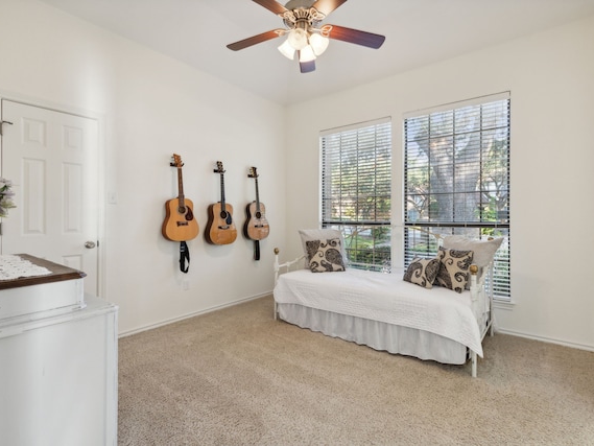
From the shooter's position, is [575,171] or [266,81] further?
[266,81]

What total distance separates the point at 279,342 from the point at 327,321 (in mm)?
496

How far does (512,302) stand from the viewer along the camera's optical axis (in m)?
2.94

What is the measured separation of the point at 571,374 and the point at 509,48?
282 cm

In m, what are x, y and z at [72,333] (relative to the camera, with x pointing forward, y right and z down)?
(1.14, -0.80, 0.40)

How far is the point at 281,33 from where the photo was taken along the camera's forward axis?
2.24m

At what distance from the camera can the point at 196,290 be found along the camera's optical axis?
3617 millimetres

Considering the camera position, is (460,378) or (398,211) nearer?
(460,378)

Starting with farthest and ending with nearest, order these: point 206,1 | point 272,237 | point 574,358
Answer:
point 272,237 > point 206,1 > point 574,358

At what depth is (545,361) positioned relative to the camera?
2.39 m

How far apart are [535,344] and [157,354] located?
325 centimetres

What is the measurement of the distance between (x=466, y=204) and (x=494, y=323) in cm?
119

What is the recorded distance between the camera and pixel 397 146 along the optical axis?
3.63 metres

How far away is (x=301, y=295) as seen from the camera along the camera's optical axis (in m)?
3.13

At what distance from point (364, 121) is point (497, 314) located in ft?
8.53

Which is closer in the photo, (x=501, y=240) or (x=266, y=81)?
(x=501, y=240)

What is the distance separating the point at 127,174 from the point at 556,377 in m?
3.87

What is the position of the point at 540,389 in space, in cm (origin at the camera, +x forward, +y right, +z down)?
(201, 159, 108)

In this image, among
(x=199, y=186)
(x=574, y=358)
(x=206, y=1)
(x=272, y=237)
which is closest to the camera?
(x=574, y=358)

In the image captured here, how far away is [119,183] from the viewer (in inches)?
117

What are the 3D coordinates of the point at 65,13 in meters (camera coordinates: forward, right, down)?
(2.63, -1.91, -1.73)

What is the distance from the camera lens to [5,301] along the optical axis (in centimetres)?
104

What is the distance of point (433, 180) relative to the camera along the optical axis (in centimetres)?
341
